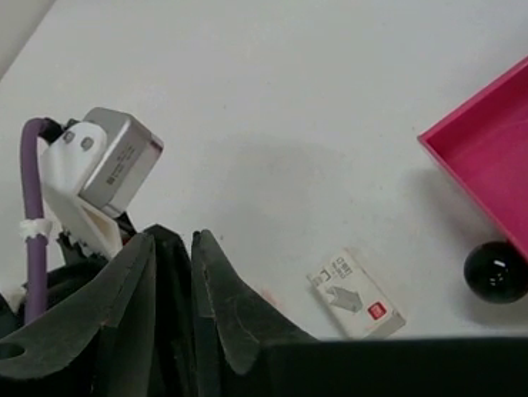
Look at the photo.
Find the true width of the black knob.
about 27 millimetres
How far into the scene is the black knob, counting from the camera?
about 261 millimetres
